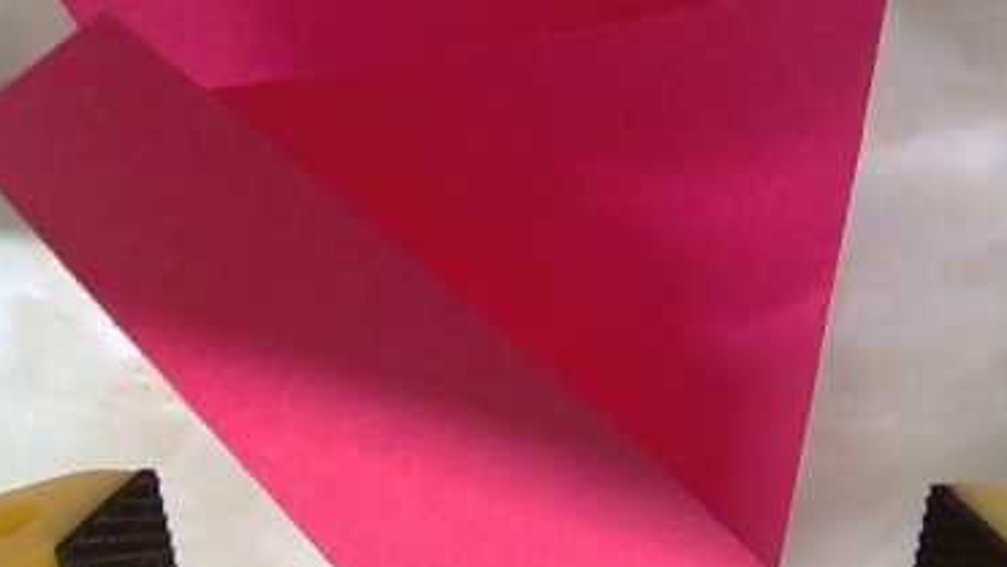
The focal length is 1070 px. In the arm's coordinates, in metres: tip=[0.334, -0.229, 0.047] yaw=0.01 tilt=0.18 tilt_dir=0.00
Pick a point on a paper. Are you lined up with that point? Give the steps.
Paper: pixel (460, 212)
Spot straight below the gripper: (492, 311)
Gap right in the image ≈ -0.004 m
Gap up in the image ≈ 0.020 m
Image right, in the arm's axes = (cos(yaw), sin(yaw)) = (cos(0.01), sin(0.01)) = (1.000, 0.010)
Image up, in the arm's axes = (-sin(yaw), cos(yaw)) = (-0.010, 1.000)
Move = gap right · image right + gap up · image up = -0.004 · (1.000, 0.010) + 0.020 · (-0.010, 1.000) = (-0.004, 0.020) m
New position = tip + move = (0.334, -0.229) + (-0.004, 0.020) = (0.330, -0.209) m
Distance to move = √((-0.004)² + 0.020²) = 0.02040 m
Lined up (within 0.02 m)? 0.02040 ≥ 0.02, so no
